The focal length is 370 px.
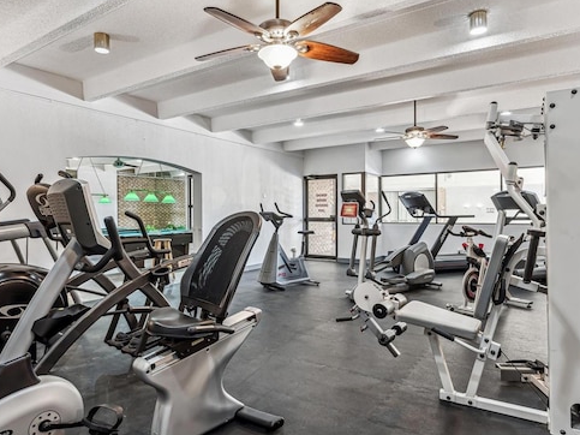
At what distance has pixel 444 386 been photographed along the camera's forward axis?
247cm

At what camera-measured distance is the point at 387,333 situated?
2.29 metres

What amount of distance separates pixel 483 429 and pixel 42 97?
548 cm

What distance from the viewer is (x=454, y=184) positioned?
836 centimetres

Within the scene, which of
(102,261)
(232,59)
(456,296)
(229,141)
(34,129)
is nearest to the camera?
(102,261)

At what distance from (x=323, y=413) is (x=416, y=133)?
453 cm

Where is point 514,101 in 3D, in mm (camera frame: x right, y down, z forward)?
(3221, -1663, 5289)

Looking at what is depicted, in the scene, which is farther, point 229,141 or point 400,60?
point 229,141

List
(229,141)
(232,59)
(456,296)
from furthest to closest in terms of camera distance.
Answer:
(229,141), (456,296), (232,59)

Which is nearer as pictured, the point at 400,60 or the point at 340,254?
the point at 400,60

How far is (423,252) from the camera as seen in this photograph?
20.3ft

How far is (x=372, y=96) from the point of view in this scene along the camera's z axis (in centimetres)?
508

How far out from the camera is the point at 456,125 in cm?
679

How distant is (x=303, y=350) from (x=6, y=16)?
155 inches

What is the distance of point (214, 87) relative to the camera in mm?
5180

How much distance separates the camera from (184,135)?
6451 millimetres

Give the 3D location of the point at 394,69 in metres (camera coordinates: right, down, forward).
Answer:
(1.09, -1.54, 3.83)

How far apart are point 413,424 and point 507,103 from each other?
4.89 meters

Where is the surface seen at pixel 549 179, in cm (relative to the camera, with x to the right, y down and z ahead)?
(133, -19, 190)

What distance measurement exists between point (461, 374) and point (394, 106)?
442cm

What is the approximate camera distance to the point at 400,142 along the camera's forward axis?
8.22 metres

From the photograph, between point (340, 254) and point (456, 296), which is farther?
point (340, 254)

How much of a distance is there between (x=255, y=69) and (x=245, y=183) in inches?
138
